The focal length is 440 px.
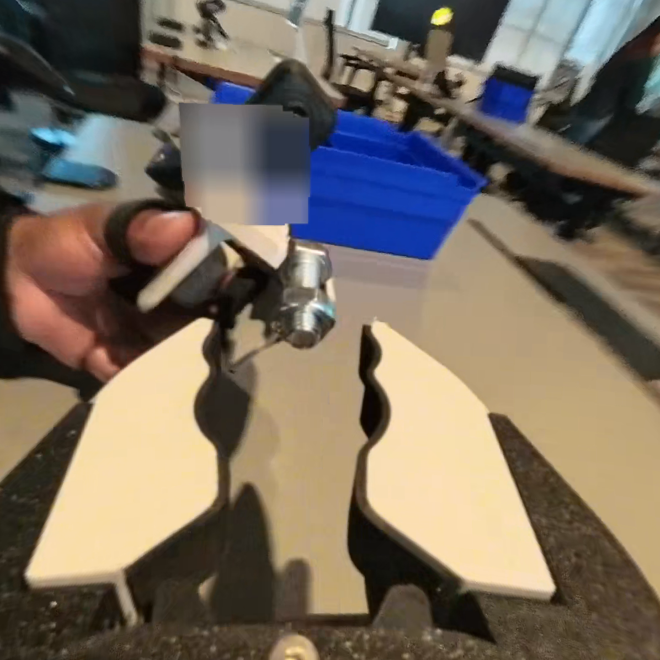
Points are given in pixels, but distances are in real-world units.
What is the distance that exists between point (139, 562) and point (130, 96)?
233.2 centimetres

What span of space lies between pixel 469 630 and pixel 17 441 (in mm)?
229

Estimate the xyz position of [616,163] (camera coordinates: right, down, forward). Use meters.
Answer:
(1.751, -1.026, 2.989)

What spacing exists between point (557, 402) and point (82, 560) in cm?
40.3

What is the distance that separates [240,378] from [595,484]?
25.6 cm

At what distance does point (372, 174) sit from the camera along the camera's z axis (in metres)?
0.457

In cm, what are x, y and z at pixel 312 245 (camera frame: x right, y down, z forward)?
(-0.6, -2.7, 14.3)

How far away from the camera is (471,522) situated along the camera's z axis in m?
0.069

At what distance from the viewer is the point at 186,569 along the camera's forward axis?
0.220ft

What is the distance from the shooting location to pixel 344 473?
0.257 m

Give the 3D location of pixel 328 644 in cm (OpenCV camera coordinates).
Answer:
(0.0, 3.5, 4.9)

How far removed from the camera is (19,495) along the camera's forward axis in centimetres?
6.5

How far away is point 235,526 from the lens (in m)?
0.210

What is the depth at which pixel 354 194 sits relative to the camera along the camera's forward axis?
1.546ft

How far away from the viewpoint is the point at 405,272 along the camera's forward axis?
0.513 m

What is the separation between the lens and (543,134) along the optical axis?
3.181 metres
